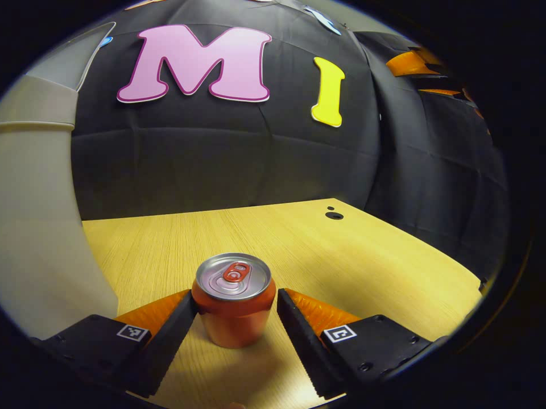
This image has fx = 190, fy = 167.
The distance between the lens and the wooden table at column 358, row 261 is 0.35 metres.
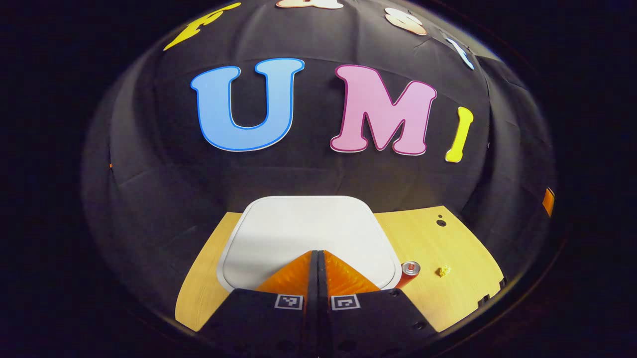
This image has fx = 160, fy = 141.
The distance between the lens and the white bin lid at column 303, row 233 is 0.20 metres.
